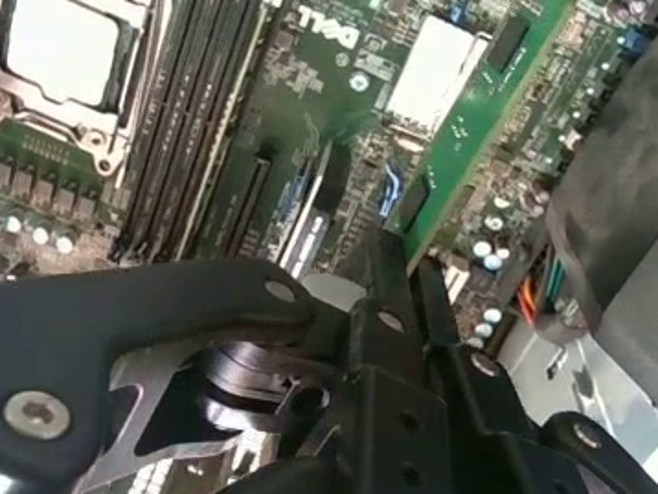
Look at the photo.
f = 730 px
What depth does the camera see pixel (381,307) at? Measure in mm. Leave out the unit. 130
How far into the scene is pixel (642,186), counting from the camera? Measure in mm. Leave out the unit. 232
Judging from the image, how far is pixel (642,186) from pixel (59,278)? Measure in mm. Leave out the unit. 195
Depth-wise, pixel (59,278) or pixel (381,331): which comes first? pixel (59,278)
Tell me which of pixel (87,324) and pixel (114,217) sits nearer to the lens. pixel (87,324)
